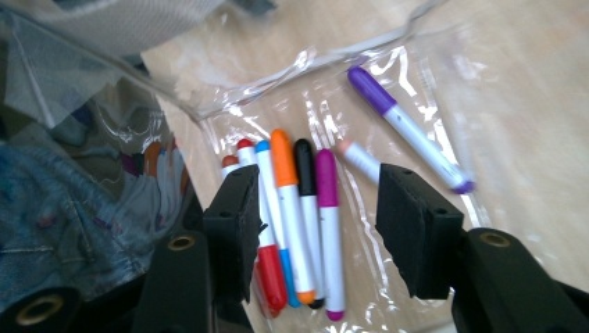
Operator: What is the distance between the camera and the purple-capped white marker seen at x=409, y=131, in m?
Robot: 0.242 m
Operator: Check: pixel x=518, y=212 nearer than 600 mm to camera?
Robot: Yes
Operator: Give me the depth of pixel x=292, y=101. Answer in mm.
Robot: 263 mm
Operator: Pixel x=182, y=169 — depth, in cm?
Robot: 27.3 cm
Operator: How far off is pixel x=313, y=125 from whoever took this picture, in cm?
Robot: 26.0 cm
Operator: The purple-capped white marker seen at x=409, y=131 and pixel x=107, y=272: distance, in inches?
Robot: 11.2 in
